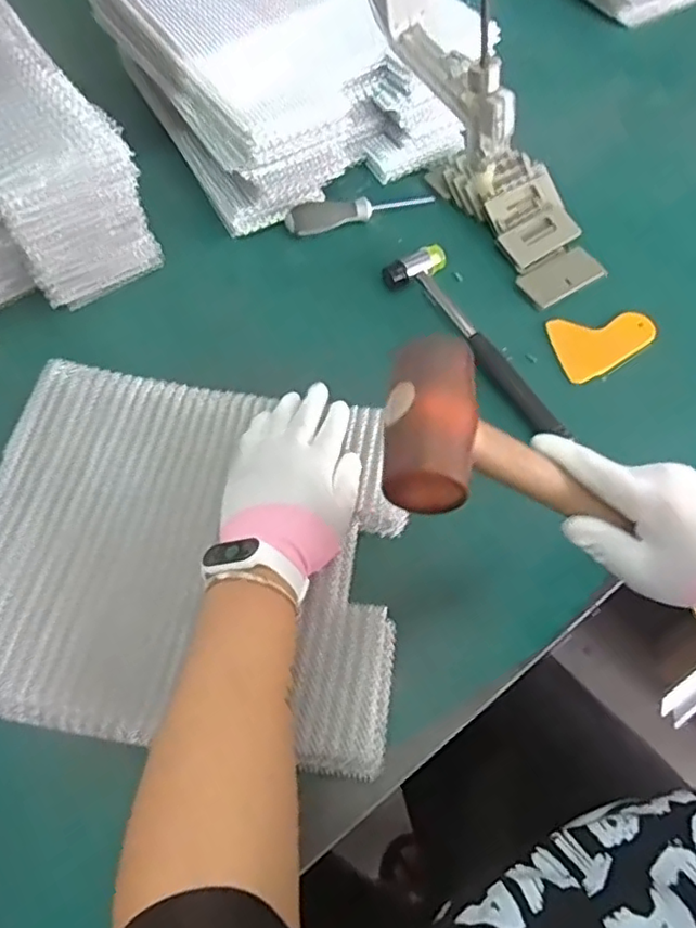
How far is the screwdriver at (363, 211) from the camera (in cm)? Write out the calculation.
Edges: (284, 223), (435, 198)
Real span across the view ≈ 15.8 cm
Span in the image = sqrt((435 - 284)^2 + (223 - 198)^2) = 153 px
Focal length ≈ 670 px
Distance from the camera = focal length * real span / span in the image = 670 * 15.8 / 153 = 69.2 cm
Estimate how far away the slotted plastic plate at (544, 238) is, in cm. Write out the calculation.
Edges: (506, 257), (570, 217)
Real span across the view ≈ 7.7 cm
Span in the image = sqrt((570 - 506)^2 + (257 - 217)^2) = 75 px
Distance from the camera = focal length * real span / span in the image = 670 * 7.7 / 75 = 68.8 cm
